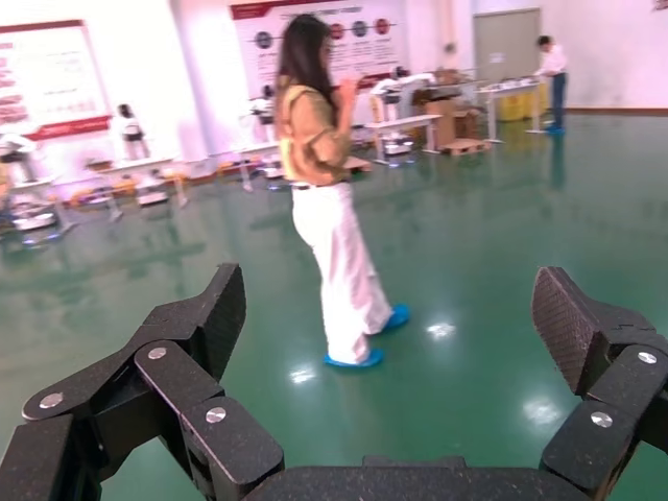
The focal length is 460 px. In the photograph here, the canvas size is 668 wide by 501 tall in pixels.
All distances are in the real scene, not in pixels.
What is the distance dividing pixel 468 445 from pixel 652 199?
9.335 feet

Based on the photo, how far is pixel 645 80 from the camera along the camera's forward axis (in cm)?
594.8

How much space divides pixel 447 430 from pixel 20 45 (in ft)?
19.795

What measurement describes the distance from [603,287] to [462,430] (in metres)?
1.345

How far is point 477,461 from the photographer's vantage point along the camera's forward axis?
1.559 meters

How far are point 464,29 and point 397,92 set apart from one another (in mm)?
1869

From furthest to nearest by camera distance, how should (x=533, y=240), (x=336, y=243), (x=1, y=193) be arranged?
(x=1, y=193), (x=533, y=240), (x=336, y=243)

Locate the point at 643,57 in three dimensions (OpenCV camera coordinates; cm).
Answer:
(419.4, -261.7, 585.9)

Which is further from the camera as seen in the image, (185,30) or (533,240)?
(185,30)

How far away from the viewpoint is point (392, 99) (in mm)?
5761

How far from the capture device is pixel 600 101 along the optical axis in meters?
6.501

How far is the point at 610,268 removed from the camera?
2.590 metres

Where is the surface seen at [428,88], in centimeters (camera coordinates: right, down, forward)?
(125.2, -214.2, 593.3)

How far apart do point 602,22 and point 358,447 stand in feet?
22.772

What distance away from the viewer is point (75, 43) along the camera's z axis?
17.784ft

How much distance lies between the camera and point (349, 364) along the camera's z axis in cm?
210.0

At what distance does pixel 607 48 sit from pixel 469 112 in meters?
2.280

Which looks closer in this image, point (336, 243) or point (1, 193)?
point (336, 243)

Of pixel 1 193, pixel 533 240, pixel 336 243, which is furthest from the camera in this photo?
pixel 1 193

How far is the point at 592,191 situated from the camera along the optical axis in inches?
141.61

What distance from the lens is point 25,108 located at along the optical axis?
215.79 inches

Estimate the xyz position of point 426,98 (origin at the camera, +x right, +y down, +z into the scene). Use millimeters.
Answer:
(1215, -1988, 5889)
